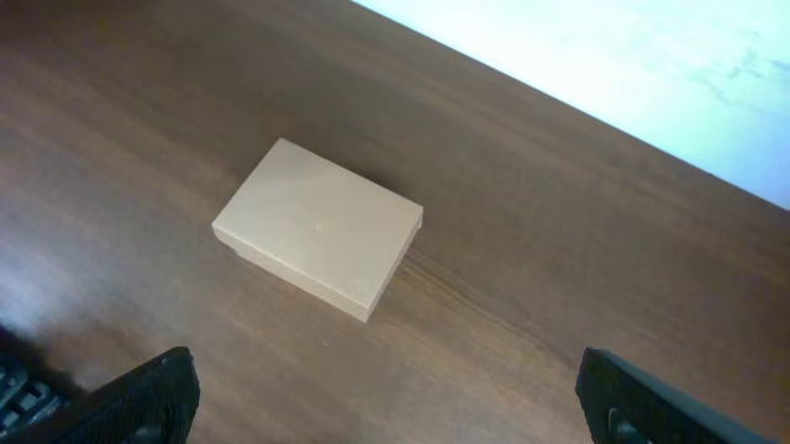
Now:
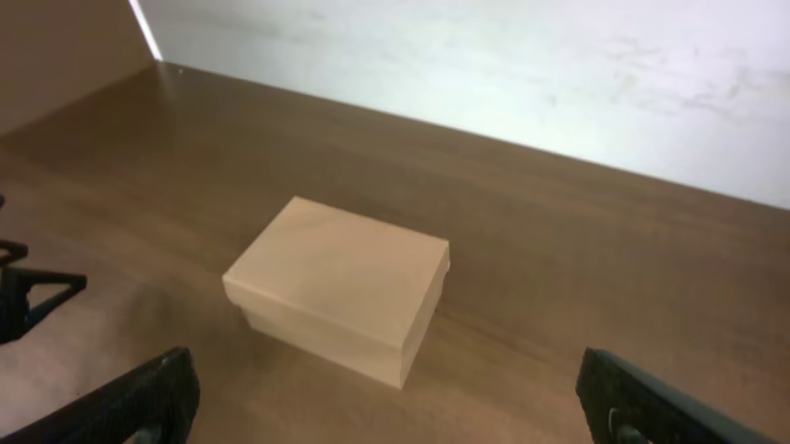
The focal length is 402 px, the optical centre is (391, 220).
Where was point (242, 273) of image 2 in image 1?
[230, 223]
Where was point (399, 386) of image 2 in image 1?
[364, 321]
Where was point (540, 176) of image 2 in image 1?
[526, 121]
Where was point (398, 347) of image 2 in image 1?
[367, 306]
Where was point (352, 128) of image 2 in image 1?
[344, 33]
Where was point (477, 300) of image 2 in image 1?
[442, 248]
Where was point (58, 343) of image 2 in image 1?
[58, 252]
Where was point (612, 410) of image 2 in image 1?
on the gripper
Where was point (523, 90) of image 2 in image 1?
[531, 25]
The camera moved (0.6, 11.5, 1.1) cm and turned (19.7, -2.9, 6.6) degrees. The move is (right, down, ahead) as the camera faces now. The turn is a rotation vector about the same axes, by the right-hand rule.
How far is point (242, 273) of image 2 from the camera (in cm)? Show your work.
In image 1: (230, 223)
Lens distortion: small
With the camera's turn undone = (230, 223) rotated by (-19.7, 2.9, -6.6) degrees = (252, 385)
Parallax in y = 385 - 273 = 112 px
Pixels from centre = 385 - 220 = 165 px
Depth = (focal length * move down - pixels from centre * move ahead) / parallax = (402 * 11.5 - 165 * 1.1) / 112 = (4623 - 181.5) / 112 = 4441.5 / 112 = 39.7 cm
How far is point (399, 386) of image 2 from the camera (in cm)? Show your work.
In image 1: (364, 321)
Lens distortion: small
With the camera's turn undone = (364, 321) rotated by (-19.7, 2.9, -6.6) degrees = (404, 490)
Parallax in y = 490 - 386 = 104 px
Pixels from centre = 490 - 220 = 270 px
Depth = (focal length * move down - pixels from centre * move ahead) / parallax = (402 * 11.5 - 270 * 1.1) / 104 = (4623 - 297) / 104 = 4326 / 104 = 41.6 cm
